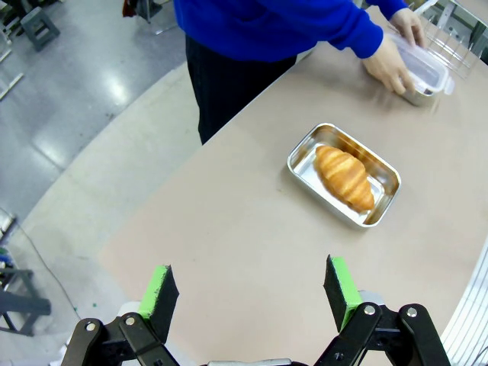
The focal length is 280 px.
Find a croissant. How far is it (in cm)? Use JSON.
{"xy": [343, 174], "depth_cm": 45.5}
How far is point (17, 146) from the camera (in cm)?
169.0
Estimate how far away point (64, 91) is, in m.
1.867
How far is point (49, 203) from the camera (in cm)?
149.9
